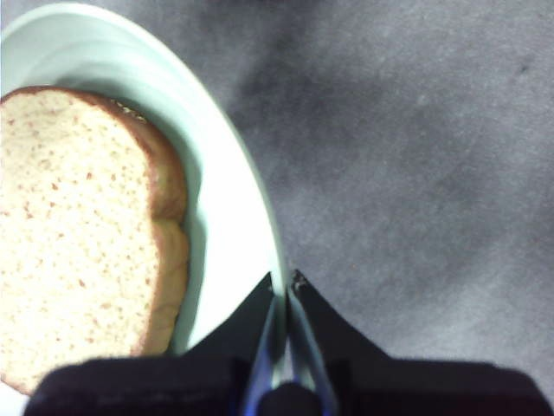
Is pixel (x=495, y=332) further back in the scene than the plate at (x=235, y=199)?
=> Yes
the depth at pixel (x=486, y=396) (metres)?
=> About 0.054m
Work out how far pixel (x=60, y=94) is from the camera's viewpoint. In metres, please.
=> About 0.165m
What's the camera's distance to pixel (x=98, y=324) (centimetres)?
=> About 16.8cm
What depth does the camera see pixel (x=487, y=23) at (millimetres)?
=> About 224mm
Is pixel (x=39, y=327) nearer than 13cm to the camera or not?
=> No
